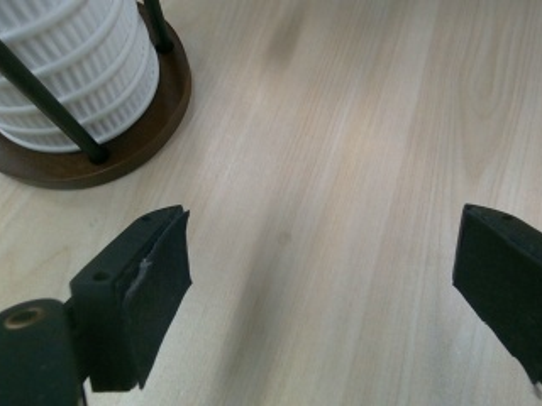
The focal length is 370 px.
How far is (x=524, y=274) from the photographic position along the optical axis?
7.0cm

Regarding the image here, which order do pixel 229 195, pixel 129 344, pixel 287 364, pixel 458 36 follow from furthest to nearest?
pixel 458 36 → pixel 229 195 → pixel 287 364 → pixel 129 344

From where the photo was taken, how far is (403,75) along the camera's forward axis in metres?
0.20

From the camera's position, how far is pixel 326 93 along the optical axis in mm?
193

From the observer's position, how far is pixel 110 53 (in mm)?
136

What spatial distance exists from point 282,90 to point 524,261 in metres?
0.15

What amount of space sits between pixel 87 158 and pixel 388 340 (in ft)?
0.50

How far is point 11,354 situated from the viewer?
55 millimetres

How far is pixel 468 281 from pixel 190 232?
0.376 feet

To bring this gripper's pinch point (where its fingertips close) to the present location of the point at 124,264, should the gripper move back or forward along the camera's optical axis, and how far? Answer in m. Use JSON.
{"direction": "back", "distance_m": 0.043}

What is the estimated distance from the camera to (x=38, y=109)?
0.435ft

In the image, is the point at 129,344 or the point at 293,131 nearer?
the point at 129,344

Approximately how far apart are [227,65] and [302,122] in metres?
0.05

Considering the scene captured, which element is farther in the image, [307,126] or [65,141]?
[307,126]

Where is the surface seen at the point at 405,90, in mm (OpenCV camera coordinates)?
(73, -61, 195)

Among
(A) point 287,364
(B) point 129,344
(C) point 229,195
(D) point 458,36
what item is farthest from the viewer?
(D) point 458,36

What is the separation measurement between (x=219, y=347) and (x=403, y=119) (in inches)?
5.61

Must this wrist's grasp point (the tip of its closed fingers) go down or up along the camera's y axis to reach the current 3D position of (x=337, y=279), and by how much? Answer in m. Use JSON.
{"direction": "down", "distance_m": 0.026}

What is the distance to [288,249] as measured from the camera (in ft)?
0.54

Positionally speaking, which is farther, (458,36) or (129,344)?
(458,36)

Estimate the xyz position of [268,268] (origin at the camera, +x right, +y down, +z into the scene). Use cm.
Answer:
(-0.1, 2.9, 16.1)

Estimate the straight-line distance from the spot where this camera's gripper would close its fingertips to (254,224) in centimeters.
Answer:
5.9

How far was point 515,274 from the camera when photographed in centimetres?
7.3

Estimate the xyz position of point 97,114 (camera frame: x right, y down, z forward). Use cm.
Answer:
(-6.9, -3.5, 14.9)

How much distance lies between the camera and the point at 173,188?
6.80 inches

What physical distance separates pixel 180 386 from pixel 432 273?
0.12 metres

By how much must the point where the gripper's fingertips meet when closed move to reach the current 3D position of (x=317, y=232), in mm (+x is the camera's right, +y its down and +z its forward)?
(7, 6, 54)
